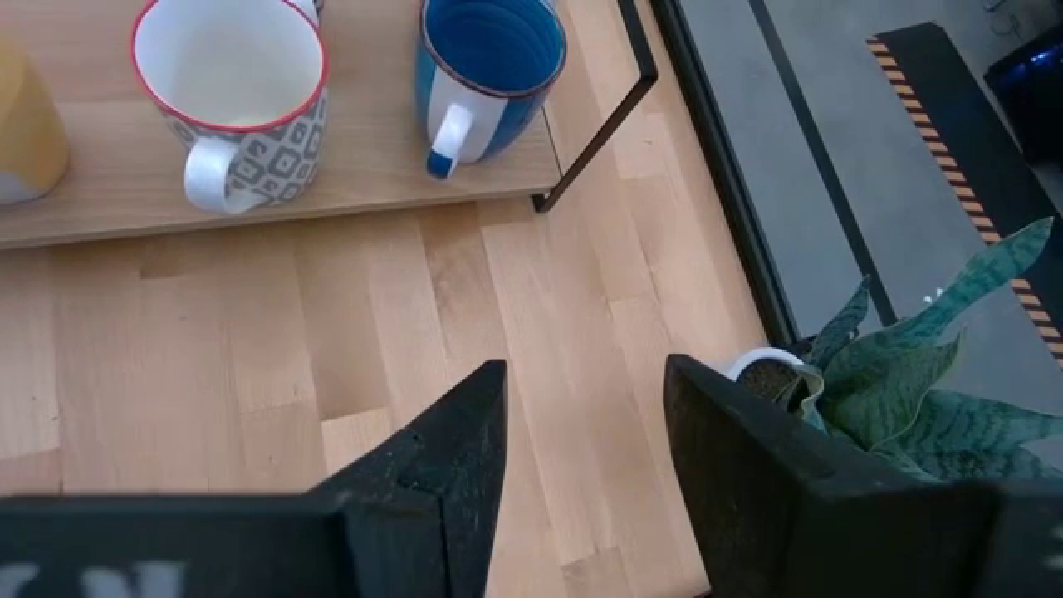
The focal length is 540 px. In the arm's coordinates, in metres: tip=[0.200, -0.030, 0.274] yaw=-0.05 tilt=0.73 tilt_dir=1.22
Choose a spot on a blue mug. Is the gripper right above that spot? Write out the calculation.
Blue mug: at (492, 50)
Where the gripper would land: (442, 452)
Offset right in the image ≈ 0.007 m
Offset up in the image ≈ 0.246 m
Image right, in the arm's axes = (cos(yaw), sin(yaw)) = (cos(-0.05), sin(-0.05)) = (0.999, -0.050)
Image up, in the arm's axes = (-sin(yaw), cos(yaw)) = (0.050, 0.999)
Move = offset right × image right + offset up × image up = 0.007 × (0.999, -0.050) + 0.246 × (0.050, 0.999) = (0.019, 0.245) m
Target = tip + move = (0.200, -0.030) + (0.019, 0.245) = (0.219, 0.215) m
Distance to move = √(0.019² + 0.245²) = 0.246 m
Lined up (within 0.02 m)? 0.246 ≥ 0.02, so no
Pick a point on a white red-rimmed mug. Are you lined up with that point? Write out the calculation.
White red-rimmed mug: at (230, 57)
Where the gripper would land: (442, 452)
Offset right in the image ≈ -0.130 m
Offset up in the image ≈ 0.180 m
Image right, in the arm's axes = (cos(yaw), sin(yaw)) = (cos(-0.05), sin(-0.05)) = (0.999, -0.050)
Image up, in the arm's axes = (-sin(yaw), cos(yaw)) = (0.050, 0.999)
Move = offset right × image right + offset up × image up = -0.130 × (0.999, -0.050) + 0.180 × (0.050, 0.999) = (-0.121, 0.186) m
Target = tip + move = (0.200, -0.030) + (-0.121, 0.186) = (0.079, 0.156) m
Distance to move = √((-0.121)² + 0.186²) = 0.222 m
Lined up (within 0.02 m)? 0.222 ≥ 0.02, so no
